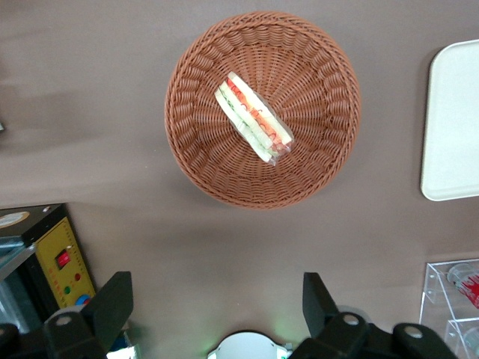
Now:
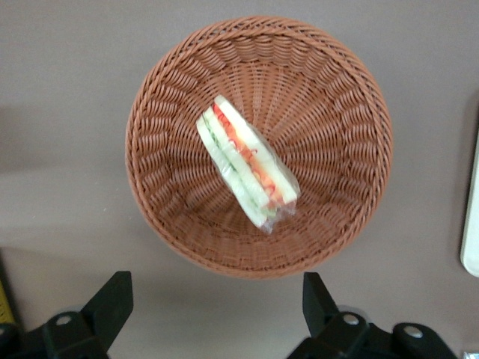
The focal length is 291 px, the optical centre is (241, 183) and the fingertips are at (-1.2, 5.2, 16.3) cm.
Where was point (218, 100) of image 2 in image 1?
[230, 75]
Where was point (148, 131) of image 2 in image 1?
[180, 102]
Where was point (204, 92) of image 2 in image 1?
[219, 70]
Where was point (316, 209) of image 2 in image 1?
[308, 156]
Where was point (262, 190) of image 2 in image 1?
[267, 137]
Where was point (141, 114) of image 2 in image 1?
[176, 89]
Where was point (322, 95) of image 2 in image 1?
[308, 67]
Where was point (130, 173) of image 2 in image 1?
[169, 134]
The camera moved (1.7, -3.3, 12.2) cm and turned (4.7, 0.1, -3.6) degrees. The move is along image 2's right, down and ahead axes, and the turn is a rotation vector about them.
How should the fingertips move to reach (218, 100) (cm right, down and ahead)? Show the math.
Match in image 1: (230, 75)
Lens distortion: small
With the camera's turn undone = (230, 75) rotated by (-4.7, -0.1, 3.6) degrees = (236, 101)
Disparity in x = 236 - 218 = 18 px
Pixels from centre = 236 - 241 = -5 px
Depth = (focal length * move right - pixels from centre * move ahead) / disparity = (291 * 1.7 - (-5) * 12.2) / 18 = (494.7 - (-61)) / 18 = 555.7 / 18 = 30.9 cm
Right of the camera = (x - centre x) * depth / focal length = (218 - 241) * 30.9 / 291 = -2.4 cm
Down from the camera = (y - centre y) * depth / focal length = (100 - 183) * 30.9 / 291 = -8.8 cm
From the fingertips = (right, down, depth) - fingertips = (-2.4, -8.8, 30.9) - (-1.2, 5.2, 16.3) = (-1.2, -14.0, 14.6) cm
Between the fingers? no
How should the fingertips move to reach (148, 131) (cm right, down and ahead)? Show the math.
Match in image 1: (180, 102)
Lens distortion: small
With the camera's turn undone = (180, 102) rotated by (-4.7, -0.1, 3.6) degrees = (185, 124)
Disparity in x = 185 - 148 = 37 px
Pixels from centre = 185 - 241 = -56 px
Depth = (focal length * move right - pixels from centre * move ahead) / disparity = (291 * 1.7 - (-56) * 12.2) / 37 = (494.7 - (-683.2)) / 37 = 1177.9 / 37 = 31.8 cm
Right of the camera = (x - centre x) * depth / focal length = (148 - 241) * 31.8 / 291 = -10.2 cm
Down from the camera = (y - centre y) * depth / focal length = (131 - 183) * 31.8 / 291 = -5.7 cm
From the fingertips = (right, down, depth) - fingertips = (-10.2, -5.7, 31.8) - (-1.2, 5.2, 16.3) = (-9.0, -10.9, 15.5) cm
Between the fingers? no
